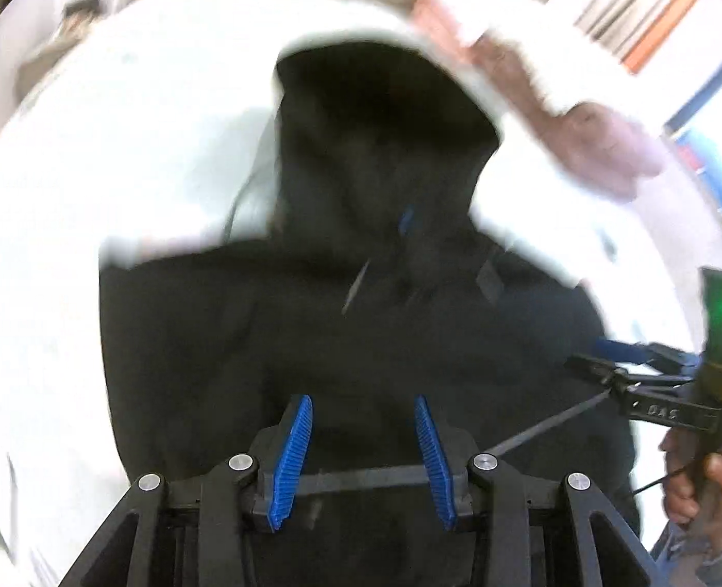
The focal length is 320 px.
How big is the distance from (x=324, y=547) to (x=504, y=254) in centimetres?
30.4

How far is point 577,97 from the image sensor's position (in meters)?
0.514

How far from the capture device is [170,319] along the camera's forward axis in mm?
177

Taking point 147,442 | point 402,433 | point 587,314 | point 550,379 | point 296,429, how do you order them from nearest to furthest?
point 296,429, point 147,442, point 402,433, point 550,379, point 587,314

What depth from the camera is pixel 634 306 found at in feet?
1.566

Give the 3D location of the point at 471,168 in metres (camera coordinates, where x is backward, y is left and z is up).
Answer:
(-0.323, -0.122, 0.142)

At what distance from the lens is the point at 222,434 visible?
0.518 ft

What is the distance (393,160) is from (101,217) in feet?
0.974

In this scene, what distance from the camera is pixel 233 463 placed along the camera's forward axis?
7.1cm

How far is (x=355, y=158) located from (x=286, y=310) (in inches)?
6.62

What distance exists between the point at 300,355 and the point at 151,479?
140 mm

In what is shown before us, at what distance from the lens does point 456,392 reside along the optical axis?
223 millimetres

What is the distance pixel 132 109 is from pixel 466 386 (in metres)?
0.482

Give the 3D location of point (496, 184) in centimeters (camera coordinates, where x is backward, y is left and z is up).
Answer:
(-43.1, -20.2, 16.7)

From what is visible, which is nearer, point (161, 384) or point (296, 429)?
point (296, 429)

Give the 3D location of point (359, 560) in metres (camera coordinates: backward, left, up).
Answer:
(-0.146, 0.002, -0.165)

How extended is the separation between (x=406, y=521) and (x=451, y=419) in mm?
80

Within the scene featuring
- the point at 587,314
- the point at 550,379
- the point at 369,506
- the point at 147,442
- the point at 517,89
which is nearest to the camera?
the point at 147,442

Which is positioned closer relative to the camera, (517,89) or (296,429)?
(296,429)

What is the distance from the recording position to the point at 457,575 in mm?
152

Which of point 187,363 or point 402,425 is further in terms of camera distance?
point 402,425

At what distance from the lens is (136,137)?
25.5 centimetres

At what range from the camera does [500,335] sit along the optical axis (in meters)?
0.265
